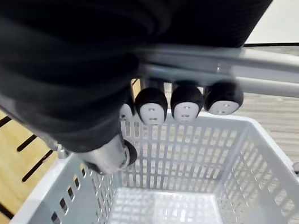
Estimate, in the real 3D scene, the distance from point (168, 139) to the grey plastic basket located at (249, 169).
[1] 7.2 cm
[2] 14.1 cm
Answer: [2]
What's the as-the-crow-flies distance from point (232, 21) to point (290, 195)?
[1] 47.7 cm
[2] 22.9 cm
Answer: [2]
What's the depth of the grey plastic basket located at (249, 169) in this frame?
[1] 26.9 cm
[2] 14.8 cm
[3] 8.1 cm
Answer: [1]
